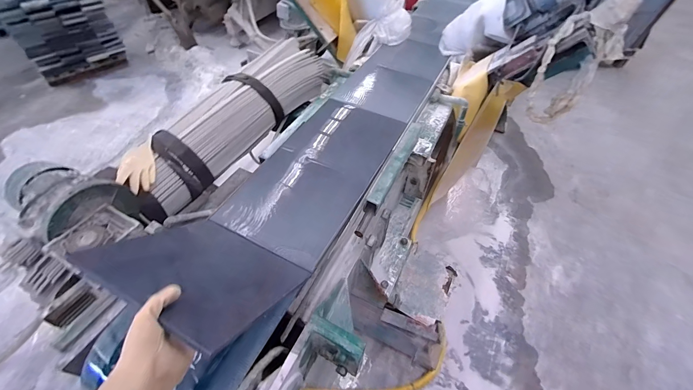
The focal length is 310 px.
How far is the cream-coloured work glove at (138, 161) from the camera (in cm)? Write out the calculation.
Opposite edges: (150, 135), (149, 190)
True size ~ 16.8 cm
Size in the image = sqrt((150 - 149)**2 + (190 - 135)**2) = 55 px
Distance from the camera = focal length * true size / size in the image = 310 * 16.8 / 55 = 94.7 cm
